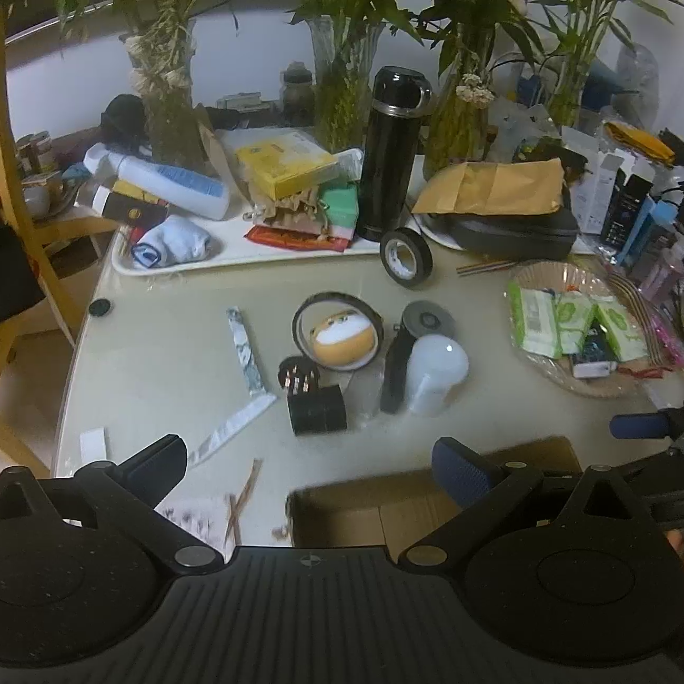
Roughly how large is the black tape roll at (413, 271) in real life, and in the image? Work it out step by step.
Real size ~ 7.1 cm
Opposite edges: (393, 230), (419, 283)
Size in the image = sqrt((419 - 393)**2 + (283 - 230)**2) = 59 px
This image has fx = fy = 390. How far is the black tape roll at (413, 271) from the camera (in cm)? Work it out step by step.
Distance from the camera = focal length * real size / size in the image = 390 * 7.1 / 59 = 46.9 cm
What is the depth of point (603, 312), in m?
0.420
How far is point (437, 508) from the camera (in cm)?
30.7
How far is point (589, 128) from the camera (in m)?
0.592
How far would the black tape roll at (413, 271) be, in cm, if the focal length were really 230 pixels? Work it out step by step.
Distance from the camera = focal length * real size / size in the image = 230 * 7.1 / 59 = 27.7 cm
